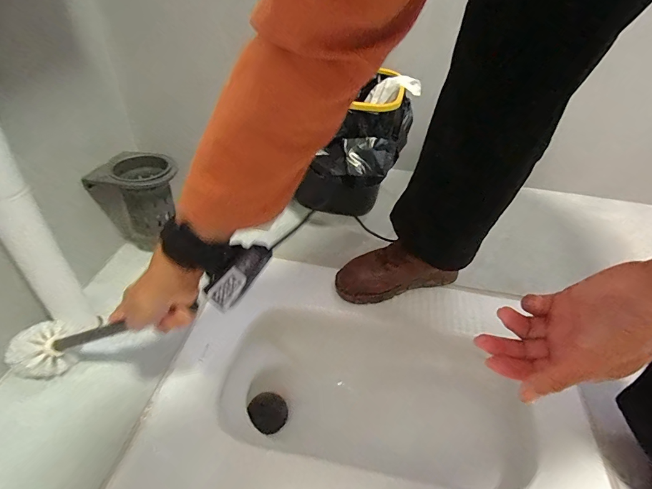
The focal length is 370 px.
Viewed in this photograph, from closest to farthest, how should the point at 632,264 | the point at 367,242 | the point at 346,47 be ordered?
the point at 346,47 < the point at 632,264 < the point at 367,242

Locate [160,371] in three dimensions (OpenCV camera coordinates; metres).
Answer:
(-0.238, 0.184, 0.533)

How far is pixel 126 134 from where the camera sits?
0.666m

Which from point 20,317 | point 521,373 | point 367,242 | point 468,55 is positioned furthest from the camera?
point 367,242

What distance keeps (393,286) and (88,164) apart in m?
0.564

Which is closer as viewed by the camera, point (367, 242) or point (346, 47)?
point (346, 47)

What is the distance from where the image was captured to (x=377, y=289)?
649mm

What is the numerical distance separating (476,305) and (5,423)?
0.709 meters

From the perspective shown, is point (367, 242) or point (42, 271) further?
point (367, 242)

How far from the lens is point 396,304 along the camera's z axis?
0.668 m

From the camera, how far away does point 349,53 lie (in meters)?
0.211

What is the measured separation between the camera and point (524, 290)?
0.798 m

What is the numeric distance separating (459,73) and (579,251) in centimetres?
55.9

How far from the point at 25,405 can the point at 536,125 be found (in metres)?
0.756

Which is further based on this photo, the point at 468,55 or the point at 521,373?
the point at 468,55

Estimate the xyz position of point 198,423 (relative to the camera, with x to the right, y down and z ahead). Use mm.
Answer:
(-173, 242, 499)

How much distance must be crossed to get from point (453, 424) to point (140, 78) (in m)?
0.778

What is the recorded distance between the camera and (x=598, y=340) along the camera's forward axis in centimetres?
23.5

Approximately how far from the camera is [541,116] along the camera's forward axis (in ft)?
1.538

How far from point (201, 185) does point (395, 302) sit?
46.7 centimetres

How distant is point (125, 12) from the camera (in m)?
0.541

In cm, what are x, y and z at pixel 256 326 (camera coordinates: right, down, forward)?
(-11.9, 14.0, 62.7)

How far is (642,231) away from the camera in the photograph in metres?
0.758
